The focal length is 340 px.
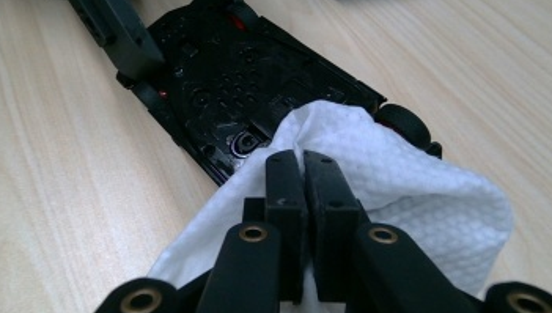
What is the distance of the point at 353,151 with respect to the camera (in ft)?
0.318

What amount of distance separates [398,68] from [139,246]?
6.41 inches

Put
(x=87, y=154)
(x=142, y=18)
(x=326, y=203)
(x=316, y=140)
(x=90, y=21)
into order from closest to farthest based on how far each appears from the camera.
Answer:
(x=326, y=203) < (x=316, y=140) < (x=90, y=21) < (x=87, y=154) < (x=142, y=18)

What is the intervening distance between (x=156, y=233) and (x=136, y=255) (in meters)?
0.011

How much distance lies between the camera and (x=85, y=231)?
137 millimetres

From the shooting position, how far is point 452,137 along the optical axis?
6.80 inches

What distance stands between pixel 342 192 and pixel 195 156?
0.085 m

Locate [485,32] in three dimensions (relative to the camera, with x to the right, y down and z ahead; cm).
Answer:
(13.1, -7.8, 21.6)

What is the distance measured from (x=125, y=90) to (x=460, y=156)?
172 mm

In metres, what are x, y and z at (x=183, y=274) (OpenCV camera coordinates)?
(-0.024, 0.031, 0.089)

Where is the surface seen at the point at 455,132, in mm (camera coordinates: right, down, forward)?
(90, -12, 174)

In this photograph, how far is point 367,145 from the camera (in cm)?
9.7

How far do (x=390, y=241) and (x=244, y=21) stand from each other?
133mm

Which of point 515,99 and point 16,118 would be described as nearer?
point 16,118

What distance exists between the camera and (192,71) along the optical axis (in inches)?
6.10

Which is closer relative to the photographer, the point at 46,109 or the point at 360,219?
the point at 360,219

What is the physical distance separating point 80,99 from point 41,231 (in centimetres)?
7.0

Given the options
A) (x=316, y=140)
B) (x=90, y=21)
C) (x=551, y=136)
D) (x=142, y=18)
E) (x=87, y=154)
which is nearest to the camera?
(x=316, y=140)

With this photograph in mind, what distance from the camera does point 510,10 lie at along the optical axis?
23.0cm

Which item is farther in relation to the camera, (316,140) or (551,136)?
(551,136)

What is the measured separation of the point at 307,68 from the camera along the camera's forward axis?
0.155 metres

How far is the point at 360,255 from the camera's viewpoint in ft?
0.213

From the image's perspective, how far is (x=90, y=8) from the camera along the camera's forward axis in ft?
0.438
